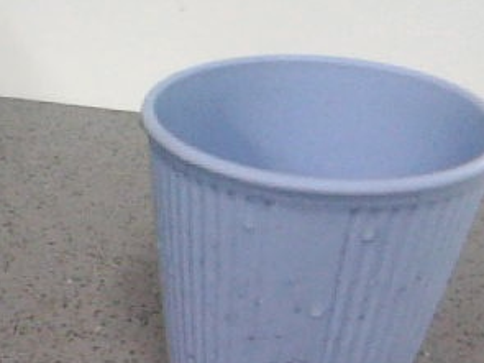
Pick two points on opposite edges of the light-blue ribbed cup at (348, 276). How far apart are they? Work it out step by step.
Actual size ≈ 6.5 cm
Edges: (162, 296), (452, 265)
Size in pixels = √((452 − 162)² + (296 − 265)²) = 292 px
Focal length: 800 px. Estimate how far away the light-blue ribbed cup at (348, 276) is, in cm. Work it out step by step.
Depth = focal length × actual size / size in pixels = 800 × 6.5 / 292 = 17.8 cm
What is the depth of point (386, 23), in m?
0.411
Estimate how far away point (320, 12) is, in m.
0.417
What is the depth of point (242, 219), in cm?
15.6
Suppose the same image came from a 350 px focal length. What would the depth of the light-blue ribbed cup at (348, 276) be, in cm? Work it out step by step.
Depth = focal length × actual size / size in pixels = 350 × 6.5 / 292 = 7.8 cm
